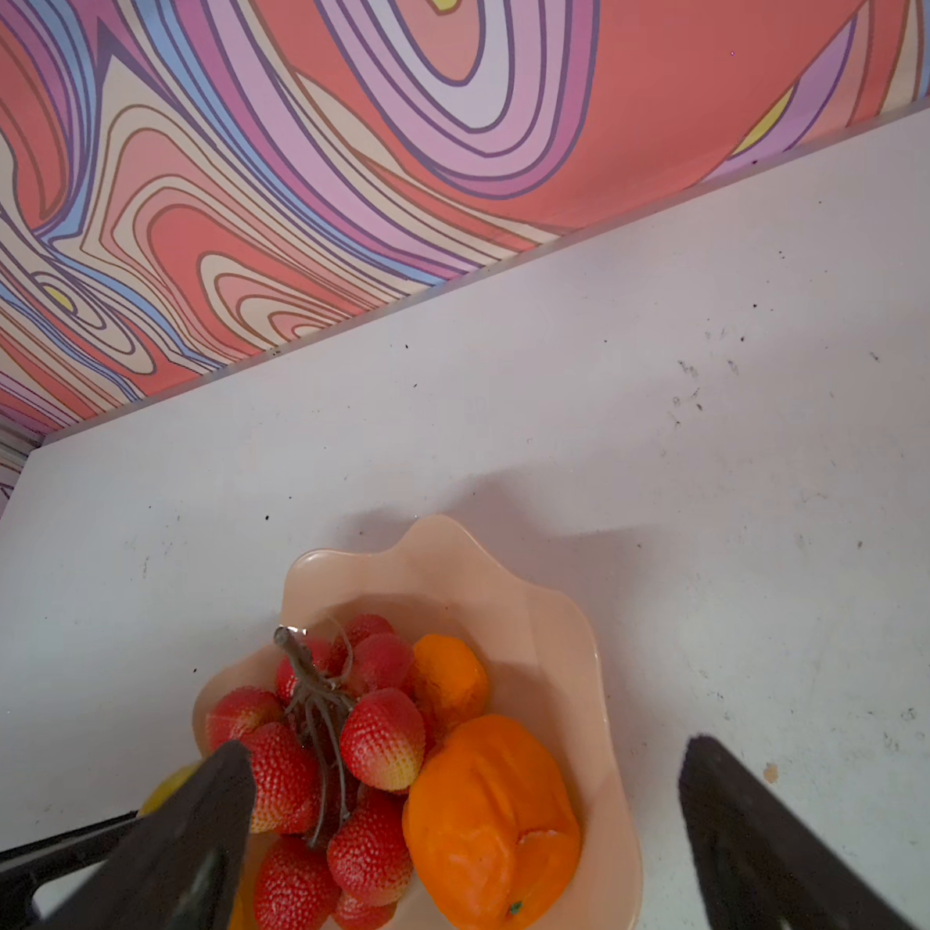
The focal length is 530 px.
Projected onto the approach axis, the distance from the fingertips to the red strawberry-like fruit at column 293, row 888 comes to 68 millimetres.
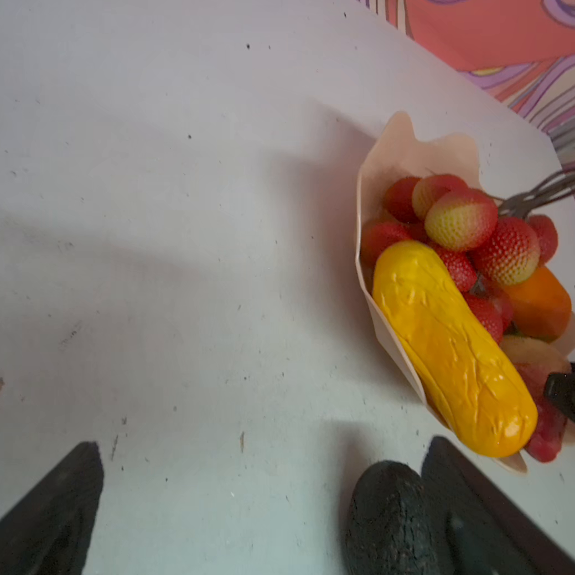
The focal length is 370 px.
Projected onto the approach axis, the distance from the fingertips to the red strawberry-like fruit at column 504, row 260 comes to 134 millimetres.
